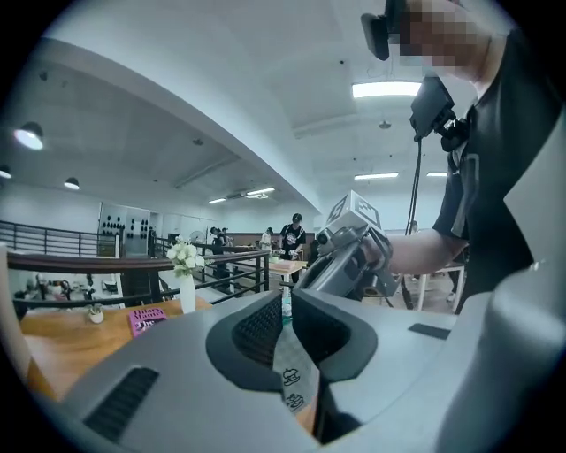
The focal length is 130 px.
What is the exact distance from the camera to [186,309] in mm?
490

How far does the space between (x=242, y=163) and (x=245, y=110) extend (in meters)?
2.588

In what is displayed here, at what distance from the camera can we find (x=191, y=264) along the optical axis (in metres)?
0.472

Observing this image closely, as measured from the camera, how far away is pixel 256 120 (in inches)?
57.68

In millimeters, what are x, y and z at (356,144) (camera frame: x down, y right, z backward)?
(-2025, 1825, -2829)

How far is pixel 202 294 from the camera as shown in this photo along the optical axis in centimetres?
199.4

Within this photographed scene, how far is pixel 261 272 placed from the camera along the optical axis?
1.708m

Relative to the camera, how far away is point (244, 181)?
4.860 metres

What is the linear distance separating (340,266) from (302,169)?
10.738ft

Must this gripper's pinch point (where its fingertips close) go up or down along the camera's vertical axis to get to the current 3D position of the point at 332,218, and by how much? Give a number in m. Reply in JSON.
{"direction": "up", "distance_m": 0.063}

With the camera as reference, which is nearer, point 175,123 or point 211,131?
point 211,131

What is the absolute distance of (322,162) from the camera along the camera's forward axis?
12.177 ft

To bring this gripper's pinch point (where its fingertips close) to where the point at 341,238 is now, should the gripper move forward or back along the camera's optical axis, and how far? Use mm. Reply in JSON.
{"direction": "forward", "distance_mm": 67}

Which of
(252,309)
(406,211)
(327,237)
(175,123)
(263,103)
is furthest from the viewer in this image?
(406,211)

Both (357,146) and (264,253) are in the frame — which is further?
(357,146)

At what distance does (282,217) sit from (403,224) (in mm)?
4466

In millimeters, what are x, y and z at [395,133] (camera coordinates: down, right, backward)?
(-2119, 2564, -2174)

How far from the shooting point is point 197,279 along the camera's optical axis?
7.913 ft

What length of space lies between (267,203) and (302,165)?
2.876 meters

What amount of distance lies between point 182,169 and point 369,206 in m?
5.360

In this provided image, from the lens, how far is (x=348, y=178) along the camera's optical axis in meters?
4.333

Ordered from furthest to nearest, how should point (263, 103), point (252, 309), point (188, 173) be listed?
point (188, 173), point (263, 103), point (252, 309)

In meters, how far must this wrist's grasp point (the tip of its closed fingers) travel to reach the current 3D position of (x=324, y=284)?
0.032

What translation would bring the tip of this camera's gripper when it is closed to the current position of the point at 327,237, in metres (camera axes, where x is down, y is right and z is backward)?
(-0.034, 0.060, -0.092)

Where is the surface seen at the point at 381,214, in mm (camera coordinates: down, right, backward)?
(-354, 3272, -3919)

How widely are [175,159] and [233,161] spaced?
1893 mm
